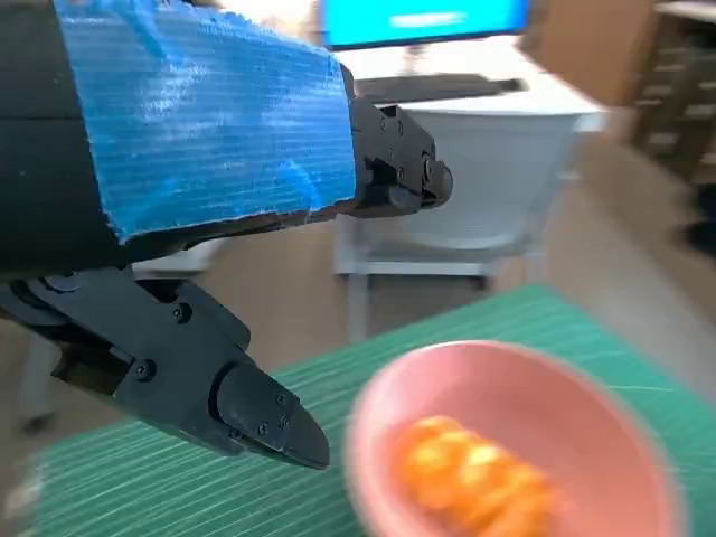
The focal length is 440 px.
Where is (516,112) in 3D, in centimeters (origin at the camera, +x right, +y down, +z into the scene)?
(32.3, -32.2, 88.3)

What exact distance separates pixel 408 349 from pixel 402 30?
85.3cm

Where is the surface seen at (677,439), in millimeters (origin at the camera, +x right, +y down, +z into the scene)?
(289, 151, 392)

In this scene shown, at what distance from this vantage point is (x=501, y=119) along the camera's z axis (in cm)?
89.4

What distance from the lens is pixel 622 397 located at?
42.9cm

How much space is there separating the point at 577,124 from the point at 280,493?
887 millimetres

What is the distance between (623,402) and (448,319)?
0.640ft

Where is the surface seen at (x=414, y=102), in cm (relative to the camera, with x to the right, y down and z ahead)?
(12.7, -37.0, 95.7)

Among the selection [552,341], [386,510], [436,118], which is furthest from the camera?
[436,118]

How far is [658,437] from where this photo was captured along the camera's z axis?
1.284 ft

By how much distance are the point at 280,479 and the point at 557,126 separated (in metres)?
0.86

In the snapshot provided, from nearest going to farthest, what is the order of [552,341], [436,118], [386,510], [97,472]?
[386,510]
[97,472]
[552,341]
[436,118]

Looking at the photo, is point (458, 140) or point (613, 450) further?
point (458, 140)

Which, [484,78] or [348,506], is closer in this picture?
[348,506]

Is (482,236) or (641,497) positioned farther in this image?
(482,236)

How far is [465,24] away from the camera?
41.83 inches

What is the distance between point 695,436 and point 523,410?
0.17m

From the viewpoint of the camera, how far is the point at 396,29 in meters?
1.02

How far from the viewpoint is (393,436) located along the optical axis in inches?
13.15

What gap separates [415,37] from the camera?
1.05 metres

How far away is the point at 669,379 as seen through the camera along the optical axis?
1.468ft

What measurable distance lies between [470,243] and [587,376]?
704 millimetres

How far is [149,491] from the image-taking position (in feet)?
1.15
